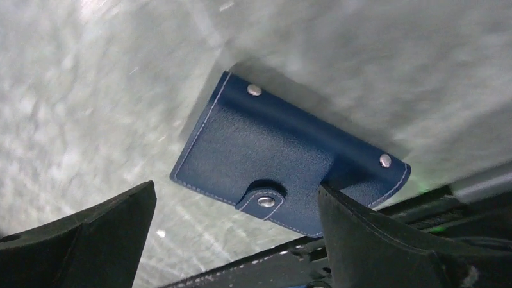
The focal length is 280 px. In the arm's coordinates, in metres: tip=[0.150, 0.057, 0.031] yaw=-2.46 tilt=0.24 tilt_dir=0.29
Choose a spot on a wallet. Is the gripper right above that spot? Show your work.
Wallet: pixel (263, 151)
Where the gripper would land: (237, 180)
Offset right in the picture ≈ 0.013 m
Offset up in the picture ≈ 0.021 m
Picture right, in the arm's axes = (cos(yaw), sin(yaw)) = (cos(-2.46), sin(-2.46)) = (-0.777, -0.630)
Picture up, in the arm's axes = (-sin(yaw), cos(yaw)) = (0.630, -0.777)
Move = offset right × picture right + offset up × picture up = 0.013 × (-0.777, -0.630) + 0.021 × (0.630, -0.777) = (0.003, -0.025) m
Goal = tip + move = (0.150, 0.057) + (0.003, -0.025) = (0.153, 0.032) m
Distance to move = √(0.003² + (-0.025)²) = 0.025 m
Lined up (within 0.02 m)? 0.025 ≥ 0.02, so no
